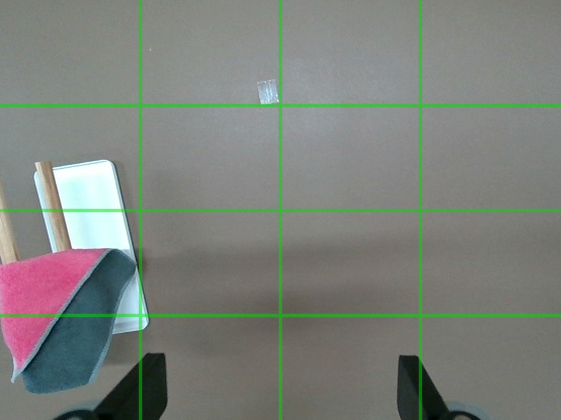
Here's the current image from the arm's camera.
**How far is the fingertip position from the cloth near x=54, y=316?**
37.2 centimetres

